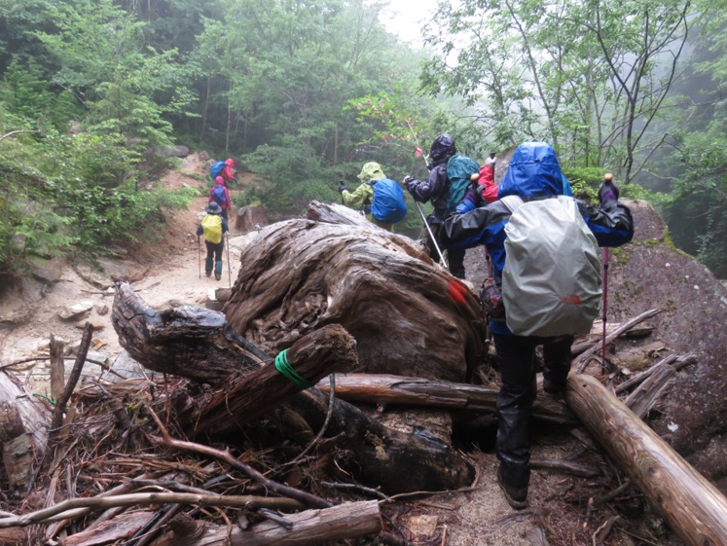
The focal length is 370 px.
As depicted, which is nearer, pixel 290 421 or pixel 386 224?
pixel 290 421

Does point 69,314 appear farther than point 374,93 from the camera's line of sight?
No

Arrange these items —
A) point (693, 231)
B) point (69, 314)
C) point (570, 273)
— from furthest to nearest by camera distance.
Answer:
1. point (693, 231)
2. point (69, 314)
3. point (570, 273)

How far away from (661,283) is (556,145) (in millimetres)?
5294

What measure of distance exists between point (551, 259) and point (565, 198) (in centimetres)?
59

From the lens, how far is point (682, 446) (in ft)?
11.9

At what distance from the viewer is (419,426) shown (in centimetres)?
306

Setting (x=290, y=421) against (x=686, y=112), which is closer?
(x=290, y=421)

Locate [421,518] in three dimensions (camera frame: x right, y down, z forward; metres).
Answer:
(0.40, 1.71, 2.60)

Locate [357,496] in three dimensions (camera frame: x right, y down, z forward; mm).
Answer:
(-43, 1486, 2459)

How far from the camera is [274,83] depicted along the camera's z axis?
16.5 meters

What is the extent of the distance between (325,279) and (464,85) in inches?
345

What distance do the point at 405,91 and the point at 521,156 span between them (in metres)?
17.4

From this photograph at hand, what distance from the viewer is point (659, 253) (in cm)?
520

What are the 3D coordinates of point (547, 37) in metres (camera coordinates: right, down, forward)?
(4.43, -5.69, 8.99)

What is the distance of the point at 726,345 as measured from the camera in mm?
4061

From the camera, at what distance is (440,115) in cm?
1042

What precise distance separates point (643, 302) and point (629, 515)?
310cm

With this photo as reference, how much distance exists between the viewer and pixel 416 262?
357cm

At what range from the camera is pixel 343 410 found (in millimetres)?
2568

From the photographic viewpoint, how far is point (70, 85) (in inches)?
538

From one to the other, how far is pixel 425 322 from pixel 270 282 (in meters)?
1.78

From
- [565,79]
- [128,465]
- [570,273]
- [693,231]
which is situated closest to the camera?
[128,465]
